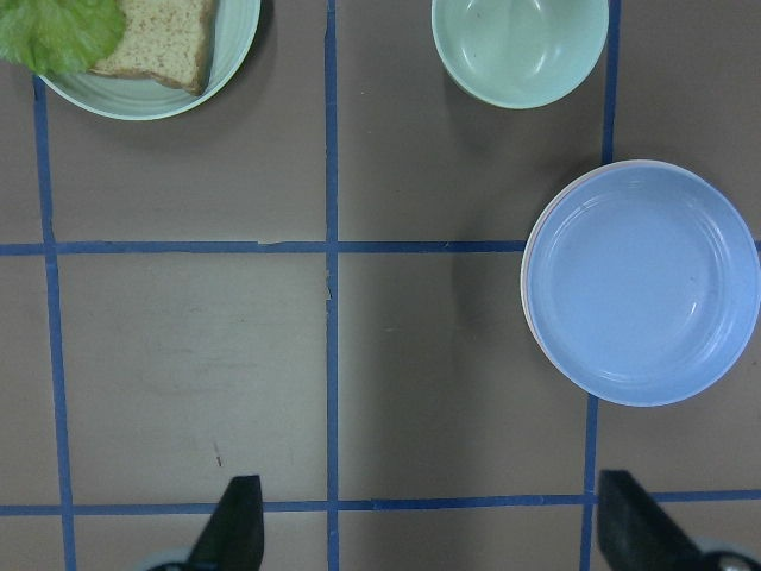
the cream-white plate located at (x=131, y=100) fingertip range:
421 millimetres
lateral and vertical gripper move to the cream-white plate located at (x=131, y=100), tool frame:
220 millimetres to the left; 179 millimetres up
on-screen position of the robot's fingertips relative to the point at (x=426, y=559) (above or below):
above
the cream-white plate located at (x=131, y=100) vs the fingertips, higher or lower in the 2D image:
higher
